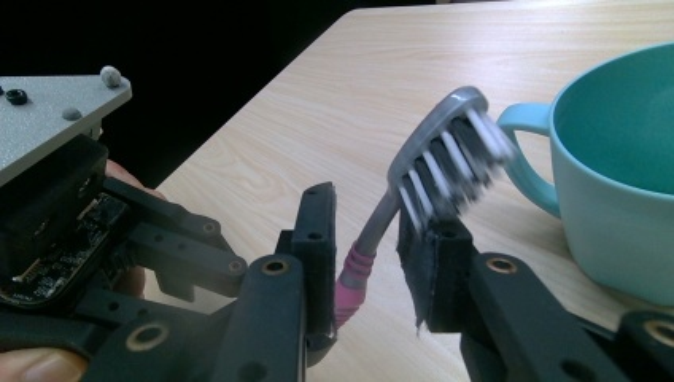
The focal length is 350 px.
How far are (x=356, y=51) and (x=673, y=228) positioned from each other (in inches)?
17.52

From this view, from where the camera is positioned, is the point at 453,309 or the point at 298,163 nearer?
the point at 453,309

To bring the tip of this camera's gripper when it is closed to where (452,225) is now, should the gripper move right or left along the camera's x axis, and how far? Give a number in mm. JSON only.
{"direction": "right", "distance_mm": 18}

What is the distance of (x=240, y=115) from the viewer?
548 mm

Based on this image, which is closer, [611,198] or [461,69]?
[611,198]

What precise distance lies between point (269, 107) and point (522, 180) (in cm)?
39.4

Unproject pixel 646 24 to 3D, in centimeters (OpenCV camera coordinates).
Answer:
(26.4, -14.1, 29.4)

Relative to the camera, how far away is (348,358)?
0.229 metres

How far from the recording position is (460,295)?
0.080 meters

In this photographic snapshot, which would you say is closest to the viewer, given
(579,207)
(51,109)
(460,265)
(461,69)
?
(460,265)

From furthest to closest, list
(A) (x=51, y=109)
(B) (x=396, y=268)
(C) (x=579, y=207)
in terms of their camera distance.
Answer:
(B) (x=396, y=268), (C) (x=579, y=207), (A) (x=51, y=109)

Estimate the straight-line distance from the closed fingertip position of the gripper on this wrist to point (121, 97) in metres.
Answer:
0.094

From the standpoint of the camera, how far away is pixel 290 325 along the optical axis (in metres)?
0.055

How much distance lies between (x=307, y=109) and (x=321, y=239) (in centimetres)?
40.4

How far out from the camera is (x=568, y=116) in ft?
0.546

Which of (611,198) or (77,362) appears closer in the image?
(77,362)

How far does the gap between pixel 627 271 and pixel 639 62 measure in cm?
9.7

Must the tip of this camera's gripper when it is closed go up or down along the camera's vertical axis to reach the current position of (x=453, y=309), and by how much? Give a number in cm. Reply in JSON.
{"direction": "down", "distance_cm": 2.2}

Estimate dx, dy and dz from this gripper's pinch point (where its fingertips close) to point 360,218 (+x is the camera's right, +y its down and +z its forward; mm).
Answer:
(12, 18, 188)

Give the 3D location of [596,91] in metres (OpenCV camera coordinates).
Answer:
(0.125, -0.048, 0.165)

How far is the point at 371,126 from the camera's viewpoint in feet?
1.232

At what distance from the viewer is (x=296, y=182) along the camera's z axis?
1.220 ft

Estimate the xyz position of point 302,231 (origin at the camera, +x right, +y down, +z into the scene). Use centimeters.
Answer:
(-0.8, 1.0, 8.1)

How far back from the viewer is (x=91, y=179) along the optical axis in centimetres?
12.9

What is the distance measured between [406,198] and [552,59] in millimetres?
318

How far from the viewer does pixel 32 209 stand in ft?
0.352
